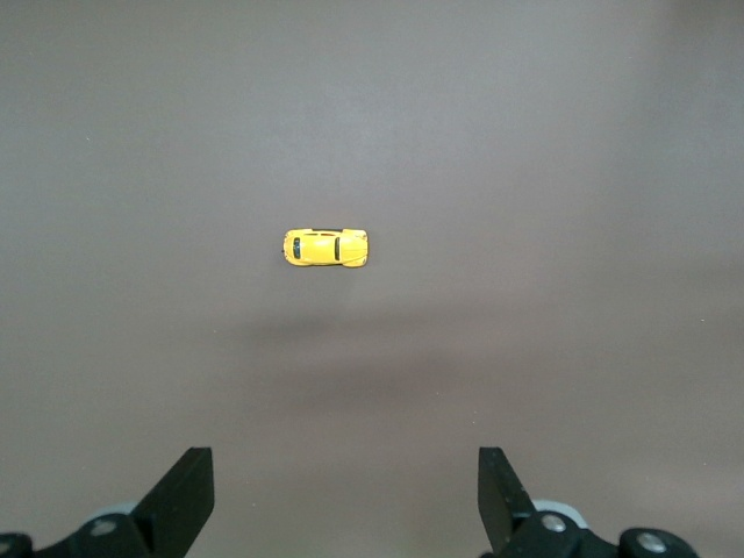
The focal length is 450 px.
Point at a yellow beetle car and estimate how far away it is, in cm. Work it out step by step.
Position in the image: (308, 247)
Endpoints: (283, 248), (366, 248)
Apparent span = 366 - 283 = 83 px
Physical span ≈ 10.3 cm
Depth = focal length × physical span / apparent span = 450 × 10.3 / 83 = 55.8 cm
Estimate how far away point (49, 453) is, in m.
0.624
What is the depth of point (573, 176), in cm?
57.6
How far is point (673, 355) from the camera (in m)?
0.623
